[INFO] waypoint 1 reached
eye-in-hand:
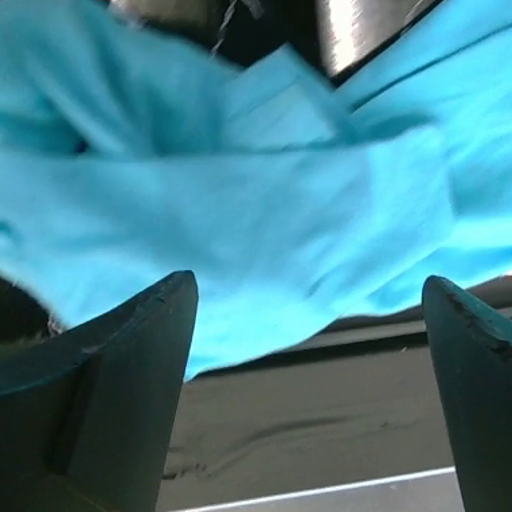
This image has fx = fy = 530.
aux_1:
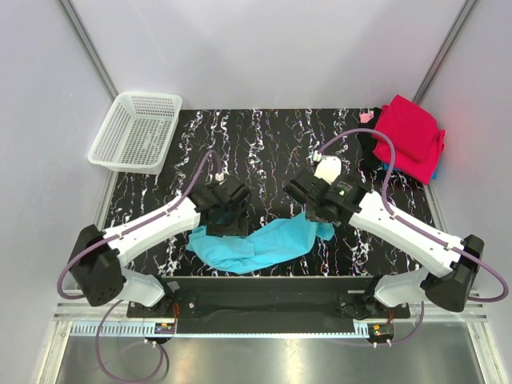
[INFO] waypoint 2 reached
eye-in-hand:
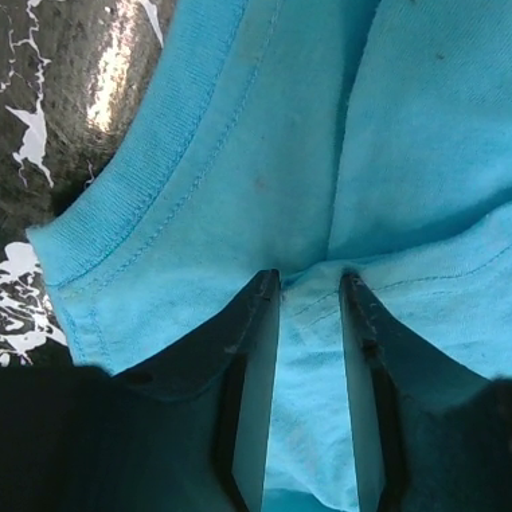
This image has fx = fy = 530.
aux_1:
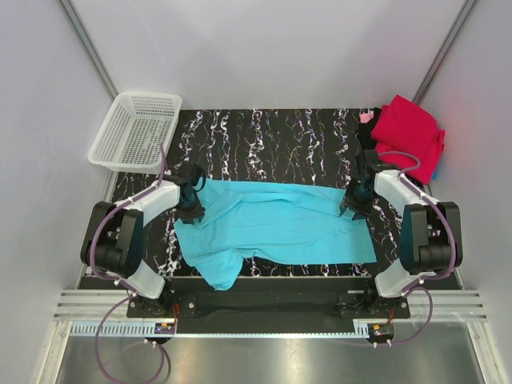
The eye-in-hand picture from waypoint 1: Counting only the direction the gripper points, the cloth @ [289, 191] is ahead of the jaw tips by 4.3 cm.
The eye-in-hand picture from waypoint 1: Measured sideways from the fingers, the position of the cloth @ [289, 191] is 0.8 cm to the left.
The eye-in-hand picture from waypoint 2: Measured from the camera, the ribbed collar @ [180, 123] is 12.6 cm away.
